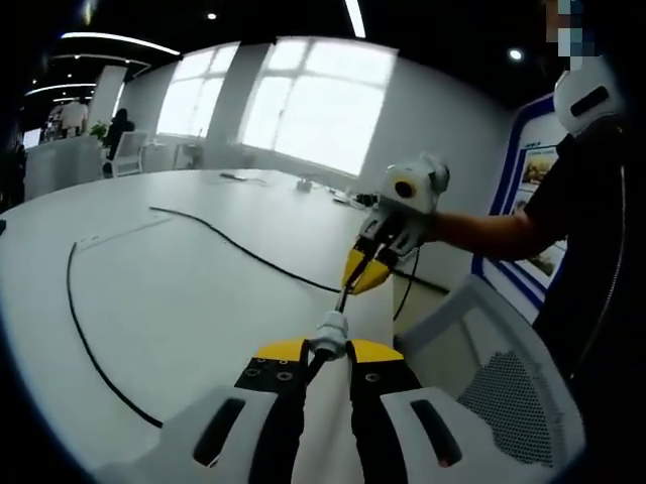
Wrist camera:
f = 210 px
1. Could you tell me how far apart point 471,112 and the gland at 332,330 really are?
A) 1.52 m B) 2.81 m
B)
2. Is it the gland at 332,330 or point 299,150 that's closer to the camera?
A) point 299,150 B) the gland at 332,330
B)
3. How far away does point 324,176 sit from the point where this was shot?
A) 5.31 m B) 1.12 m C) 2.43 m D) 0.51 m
C)
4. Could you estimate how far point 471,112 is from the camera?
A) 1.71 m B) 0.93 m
A)
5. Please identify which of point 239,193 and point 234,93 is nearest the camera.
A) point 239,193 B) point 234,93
A)
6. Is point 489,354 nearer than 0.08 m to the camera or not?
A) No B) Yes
A)
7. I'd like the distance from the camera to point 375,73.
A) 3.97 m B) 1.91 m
B)
